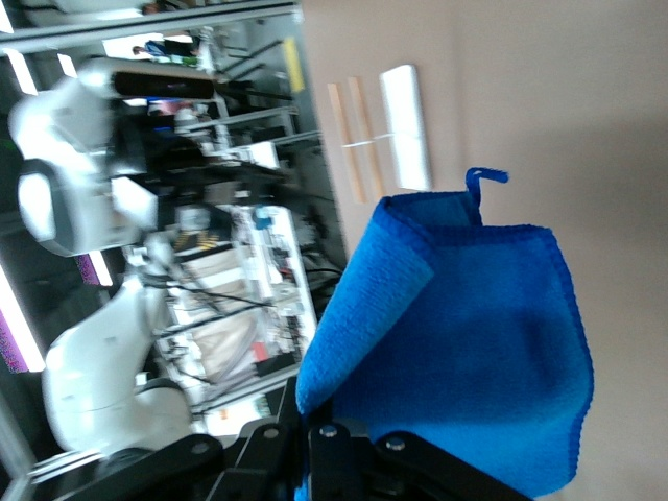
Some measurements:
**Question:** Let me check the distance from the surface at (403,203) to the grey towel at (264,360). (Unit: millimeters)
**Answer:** Not found

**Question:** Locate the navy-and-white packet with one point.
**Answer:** Not in the image

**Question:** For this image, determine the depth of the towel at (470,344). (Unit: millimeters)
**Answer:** 163

